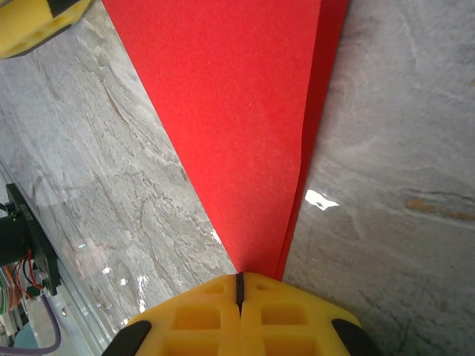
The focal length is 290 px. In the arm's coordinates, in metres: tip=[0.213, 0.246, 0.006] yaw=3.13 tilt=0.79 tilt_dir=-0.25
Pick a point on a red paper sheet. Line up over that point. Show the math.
Red paper sheet: pixel (234, 79)
Spot straight below the gripper: (247, 284)
Offset right in the image ≈ 0.002 m
Offset up in the image ≈ 0.064 m
Image right, in the arm's axes = (cos(yaw), sin(yaw)) = (cos(3.13), sin(3.13)) = (-1.000, 0.012)
Image up, in the arm's axes = (-sin(yaw), cos(yaw)) = (-0.012, -1.000)
Move = offset right · image right + offset up · image up = 0.002 · (-1.000, 0.012) + 0.064 · (-0.012, -1.000) = (-0.003, -0.064) m
New position = tip + move = (0.213, 0.246) + (-0.003, -0.064) = (0.210, 0.182) m
Length of the move = √((-0.003)² + (-0.064)²) = 0.064 m
Lined up already (within 0.02 m)? 0.064 ≥ 0.02, so no
